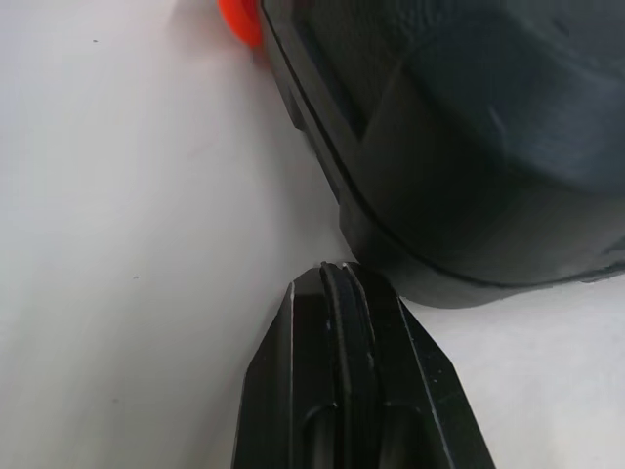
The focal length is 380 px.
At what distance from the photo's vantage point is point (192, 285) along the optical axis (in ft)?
0.322

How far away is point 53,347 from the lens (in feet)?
0.302

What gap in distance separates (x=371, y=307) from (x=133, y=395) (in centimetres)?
5.9

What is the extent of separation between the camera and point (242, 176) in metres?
0.112

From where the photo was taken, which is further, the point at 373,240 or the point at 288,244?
the point at 288,244

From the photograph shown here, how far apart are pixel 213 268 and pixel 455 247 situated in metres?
0.063

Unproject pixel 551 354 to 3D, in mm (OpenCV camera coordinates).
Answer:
(55, 28, 87)

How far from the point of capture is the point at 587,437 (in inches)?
3.16

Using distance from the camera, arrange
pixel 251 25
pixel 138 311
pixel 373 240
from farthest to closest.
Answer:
1. pixel 251 25
2. pixel 138 311
3. pixel 373 240

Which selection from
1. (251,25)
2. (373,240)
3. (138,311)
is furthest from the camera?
(251,25)

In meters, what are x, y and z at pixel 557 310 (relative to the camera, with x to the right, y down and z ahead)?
(0.059, 0.018, 0.091)

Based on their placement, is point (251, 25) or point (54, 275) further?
point (251, 25)

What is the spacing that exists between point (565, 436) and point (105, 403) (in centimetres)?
10.1

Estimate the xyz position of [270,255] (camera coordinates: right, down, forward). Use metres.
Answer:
(-0.011, 0.006, 0.101)

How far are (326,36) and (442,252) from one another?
0.158 ft

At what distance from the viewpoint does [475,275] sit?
0.216 feet

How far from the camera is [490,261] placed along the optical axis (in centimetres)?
6.1

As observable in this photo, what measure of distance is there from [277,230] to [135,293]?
0.040 meters

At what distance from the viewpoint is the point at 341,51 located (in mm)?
72

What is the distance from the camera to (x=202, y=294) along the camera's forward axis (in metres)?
0.097

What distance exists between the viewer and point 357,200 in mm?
74

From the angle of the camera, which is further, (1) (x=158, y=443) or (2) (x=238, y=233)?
(2) (x=238, y=233)

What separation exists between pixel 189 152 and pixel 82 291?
49 millimetres
